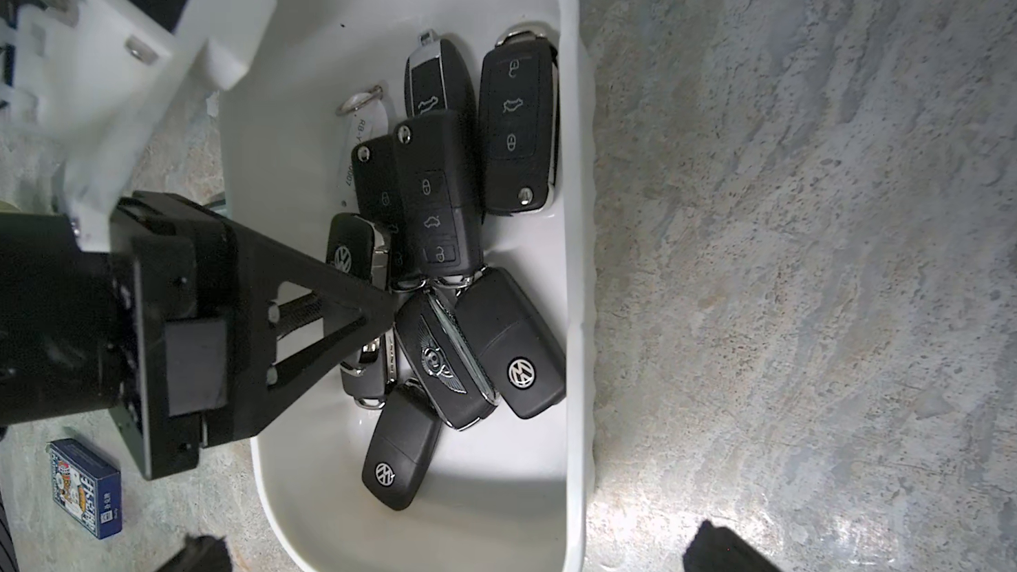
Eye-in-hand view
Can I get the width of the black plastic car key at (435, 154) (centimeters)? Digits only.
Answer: 3.6
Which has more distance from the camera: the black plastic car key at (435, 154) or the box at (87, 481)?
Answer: box
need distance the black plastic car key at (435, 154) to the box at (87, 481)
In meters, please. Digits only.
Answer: 0.423
